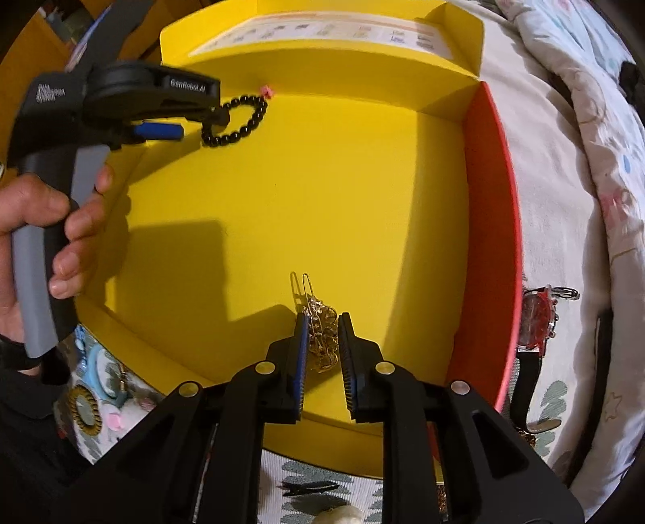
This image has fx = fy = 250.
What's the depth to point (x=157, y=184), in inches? It's about 7.4 in away.
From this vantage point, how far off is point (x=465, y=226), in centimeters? 14.5 cm, roughly.
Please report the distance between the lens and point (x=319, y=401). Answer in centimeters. Around 12.4 cm.
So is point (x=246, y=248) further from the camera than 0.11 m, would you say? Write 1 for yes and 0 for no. 1
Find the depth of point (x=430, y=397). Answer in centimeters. I'd say 6.7 cm.
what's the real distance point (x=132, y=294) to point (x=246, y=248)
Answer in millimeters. 109 mm
